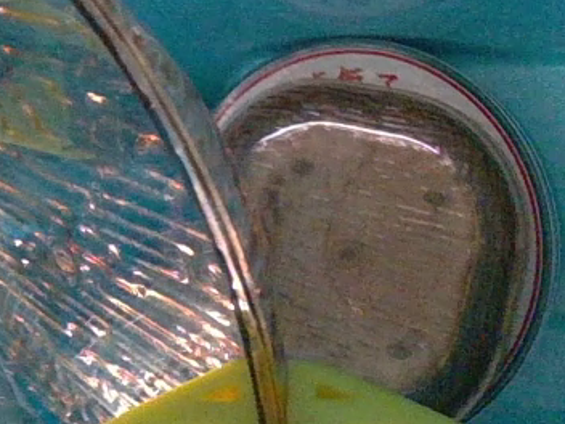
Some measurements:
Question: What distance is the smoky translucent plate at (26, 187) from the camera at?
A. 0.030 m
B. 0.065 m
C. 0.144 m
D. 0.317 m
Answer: C

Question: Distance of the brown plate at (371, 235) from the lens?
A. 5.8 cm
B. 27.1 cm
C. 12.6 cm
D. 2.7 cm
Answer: B

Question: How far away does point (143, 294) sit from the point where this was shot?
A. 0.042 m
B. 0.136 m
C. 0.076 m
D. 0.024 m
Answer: B

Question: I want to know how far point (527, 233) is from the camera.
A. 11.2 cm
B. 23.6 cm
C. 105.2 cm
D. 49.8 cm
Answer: B

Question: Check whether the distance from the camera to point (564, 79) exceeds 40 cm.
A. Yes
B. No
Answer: B

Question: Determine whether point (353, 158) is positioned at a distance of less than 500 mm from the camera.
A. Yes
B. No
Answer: A

